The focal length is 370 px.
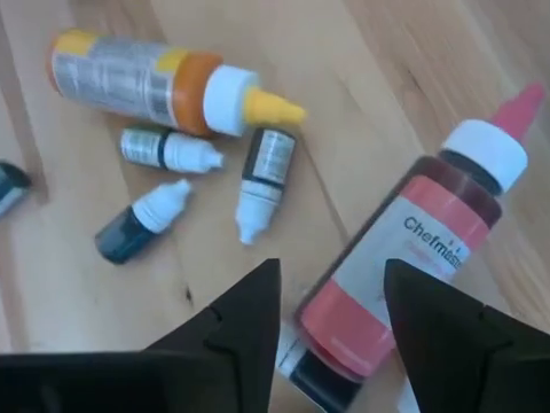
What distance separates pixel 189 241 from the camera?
6.92 inches

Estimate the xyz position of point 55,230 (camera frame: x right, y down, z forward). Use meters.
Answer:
(-0.113, 0.012, 0.198)

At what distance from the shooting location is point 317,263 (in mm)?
157

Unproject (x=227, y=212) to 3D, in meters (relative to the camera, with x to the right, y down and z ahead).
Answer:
(-0.021, 0.003, 0.173)

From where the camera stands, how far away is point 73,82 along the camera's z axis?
171 millimetres

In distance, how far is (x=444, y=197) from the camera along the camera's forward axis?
0.380ft

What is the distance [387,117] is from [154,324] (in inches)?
5.54

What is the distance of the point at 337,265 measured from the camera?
13.0 cm

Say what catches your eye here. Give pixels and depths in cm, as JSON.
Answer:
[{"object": "red bottle", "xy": [356, 326], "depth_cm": 11.8}]

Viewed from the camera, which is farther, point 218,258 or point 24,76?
point 24,76

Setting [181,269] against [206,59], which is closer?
[206,59]

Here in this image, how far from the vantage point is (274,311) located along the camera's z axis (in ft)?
0.296

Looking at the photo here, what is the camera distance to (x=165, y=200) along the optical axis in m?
0.166

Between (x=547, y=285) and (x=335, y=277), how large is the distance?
0.082 m

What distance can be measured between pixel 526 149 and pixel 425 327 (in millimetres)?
104

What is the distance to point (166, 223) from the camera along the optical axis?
0.558ft

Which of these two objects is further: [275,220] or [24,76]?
[24,76]

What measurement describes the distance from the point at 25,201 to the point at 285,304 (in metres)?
0.153
